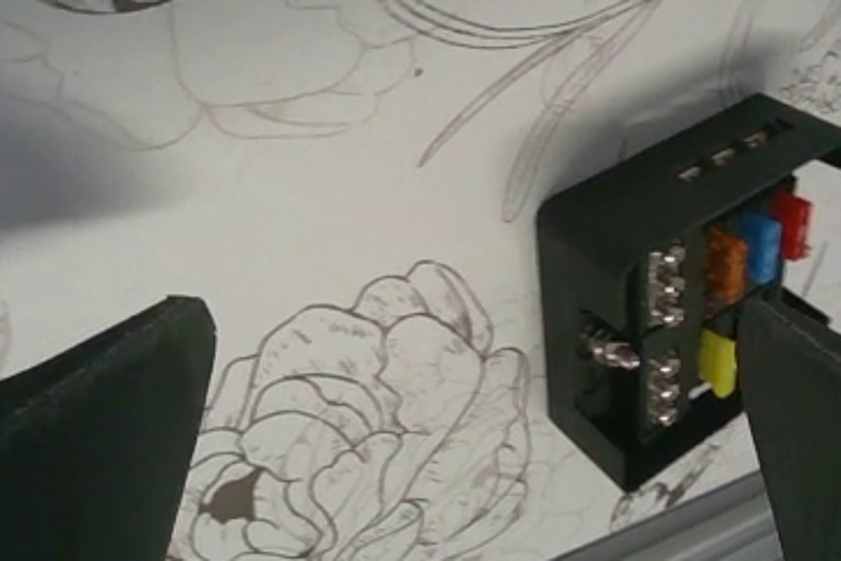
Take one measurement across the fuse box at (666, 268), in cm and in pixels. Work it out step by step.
Physical size: about 11.1 cm
Edges: (561, 428), (777, 101)
Size in the image = sqrt((777 - 561)^2 + (428 - 101)^2) = 392 px
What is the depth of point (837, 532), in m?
0.108
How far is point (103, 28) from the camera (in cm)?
14.8
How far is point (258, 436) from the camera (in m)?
0.207
